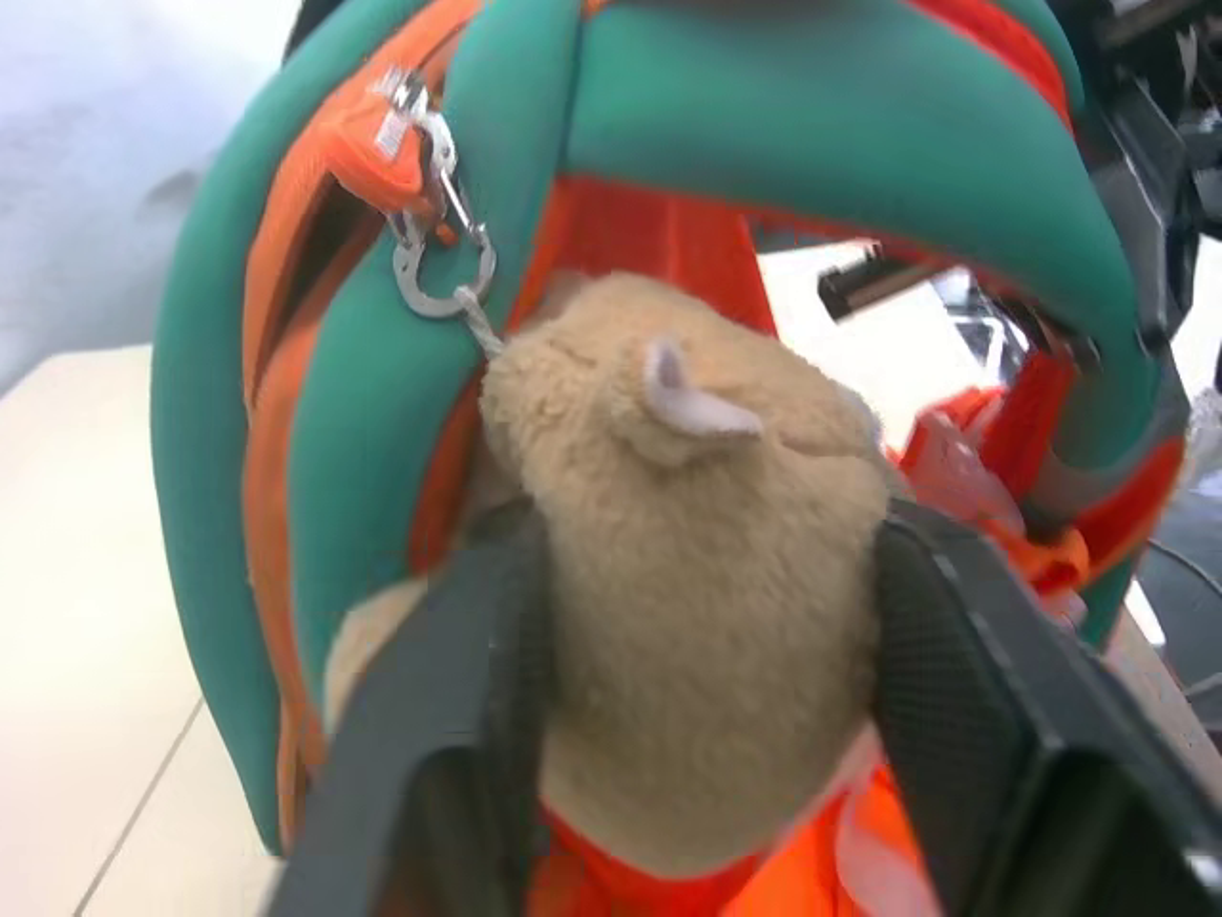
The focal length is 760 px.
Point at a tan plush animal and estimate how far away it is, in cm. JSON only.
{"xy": [707, 478], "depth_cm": 8.4}
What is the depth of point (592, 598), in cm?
8.4
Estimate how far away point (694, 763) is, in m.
0.086
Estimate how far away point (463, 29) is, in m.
0.098
